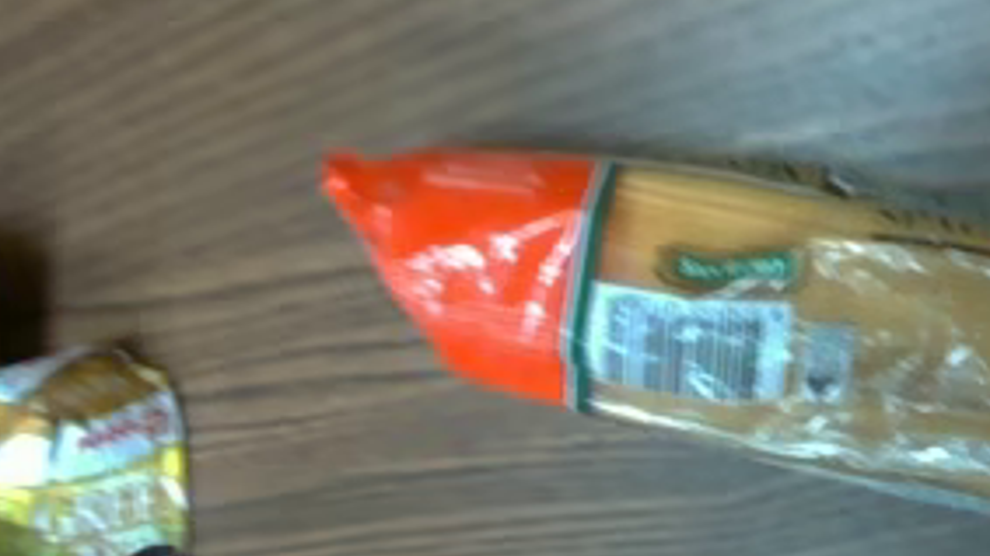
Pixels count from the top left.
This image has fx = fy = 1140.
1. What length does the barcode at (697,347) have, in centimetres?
Approximately 4 centimetres.
